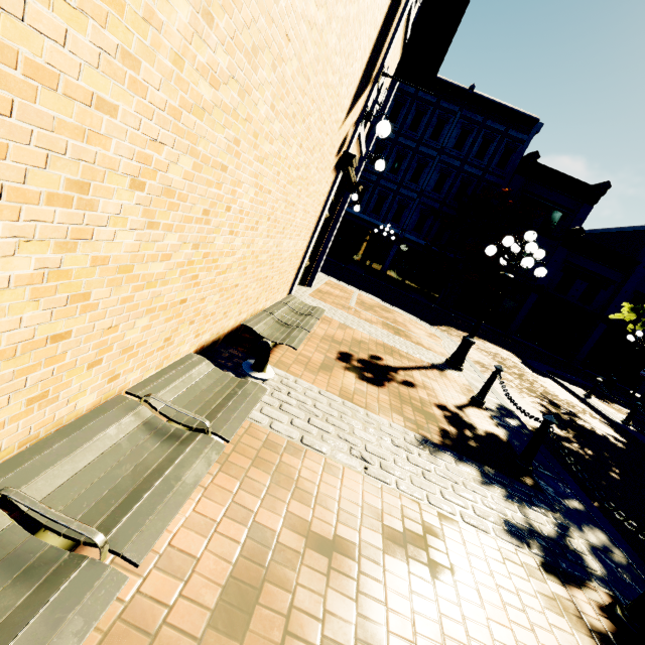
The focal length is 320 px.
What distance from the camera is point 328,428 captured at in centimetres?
354

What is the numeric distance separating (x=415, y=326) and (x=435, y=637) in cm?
1106

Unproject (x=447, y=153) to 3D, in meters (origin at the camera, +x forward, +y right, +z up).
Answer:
(22.56, 8.78, 11.81)

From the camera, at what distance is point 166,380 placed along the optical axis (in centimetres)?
225

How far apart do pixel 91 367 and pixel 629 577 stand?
209 inches

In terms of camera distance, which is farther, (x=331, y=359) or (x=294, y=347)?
(x=331, y=359)

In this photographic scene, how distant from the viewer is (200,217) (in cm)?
250

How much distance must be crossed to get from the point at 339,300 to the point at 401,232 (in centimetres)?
1565

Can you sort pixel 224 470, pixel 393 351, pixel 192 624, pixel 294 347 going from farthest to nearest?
1. pixel 393 351
2. pixel 294 347
3. pixel 224 470
4. pixel 192 624

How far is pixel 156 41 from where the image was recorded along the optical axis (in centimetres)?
150

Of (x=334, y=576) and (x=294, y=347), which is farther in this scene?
(x=294, y=347)

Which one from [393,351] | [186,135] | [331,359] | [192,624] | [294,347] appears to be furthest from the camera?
[393,351]

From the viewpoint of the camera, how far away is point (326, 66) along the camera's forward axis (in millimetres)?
3584

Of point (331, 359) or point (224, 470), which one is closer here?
point (224, 470)

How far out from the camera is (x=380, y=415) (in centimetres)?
436

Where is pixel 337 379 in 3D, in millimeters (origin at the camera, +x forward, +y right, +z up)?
(4852, 220, -857)

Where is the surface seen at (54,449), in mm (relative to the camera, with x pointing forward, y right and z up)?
(1475, -1223, -583)

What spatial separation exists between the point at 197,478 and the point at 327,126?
471 centimetres

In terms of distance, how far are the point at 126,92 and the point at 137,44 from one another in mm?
196

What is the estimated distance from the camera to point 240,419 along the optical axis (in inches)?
86.5

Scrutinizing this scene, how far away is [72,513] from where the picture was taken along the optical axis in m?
1.31

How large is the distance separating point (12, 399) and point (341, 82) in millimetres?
4873

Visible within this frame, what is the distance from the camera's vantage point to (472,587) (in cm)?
246
